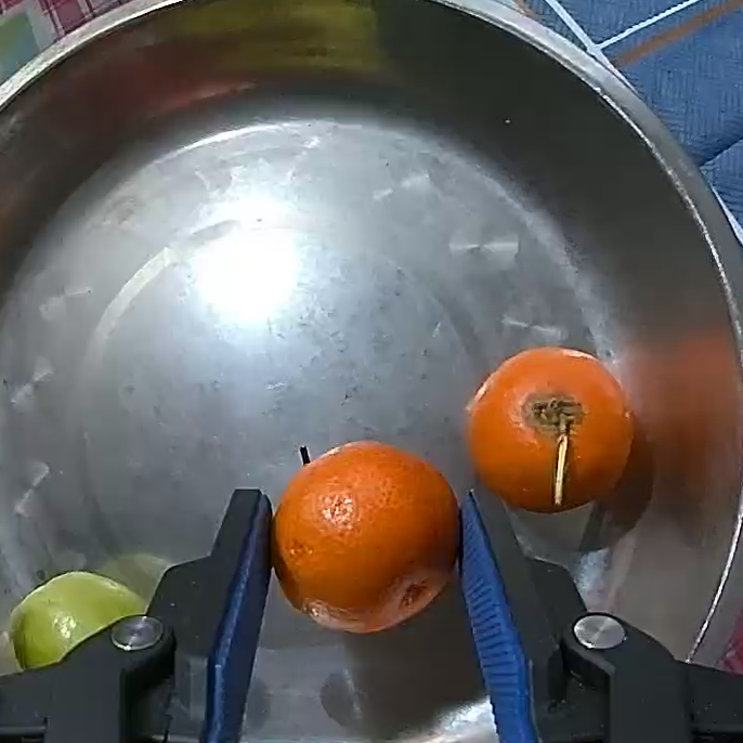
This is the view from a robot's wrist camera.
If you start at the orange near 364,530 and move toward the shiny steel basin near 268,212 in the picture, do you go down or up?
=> up
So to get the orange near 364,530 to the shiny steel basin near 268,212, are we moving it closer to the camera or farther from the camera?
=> farther
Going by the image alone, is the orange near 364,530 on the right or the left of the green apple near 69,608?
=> right
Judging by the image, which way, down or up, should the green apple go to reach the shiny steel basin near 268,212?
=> up
